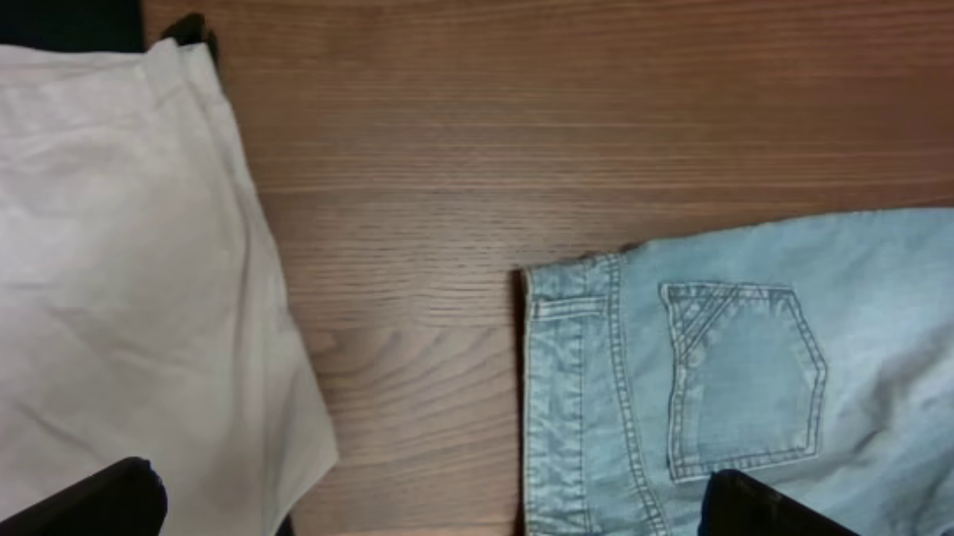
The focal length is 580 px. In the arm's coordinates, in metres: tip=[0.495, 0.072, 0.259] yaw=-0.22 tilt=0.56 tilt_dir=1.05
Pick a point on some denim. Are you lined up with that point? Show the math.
Denim: pixel (769, 349)
Where the gripper would land: (352, 373)
Offset right in the image ~ 0.294 m
Offset up in the image ~ 0.015 m
Image right, in the arm's axes = (cos(yaw), sin(yaw)) = (cos(-0.22), sin(-0.22)) = (0.976, -0.218)
Image up, in the arm's axes = (-sin(yaw), cos(yaw)) = (0.218, 0.976)
Move = offset right * image right + offset up * image up = 0.294 * (0.976, -0.218) + 0.015 * (0.218, 0.976) = (0.290, -0.049) m
New position = tip + move = (0.495, 0.072) + (0.290, -0.049) = (0.785, 0.023) m
Distance to move = sqrt(0.290**2 + (-0.049)**2) = 0.294 m
Lined up (within 0.02 m)? 0.294 >= 0.02, so no
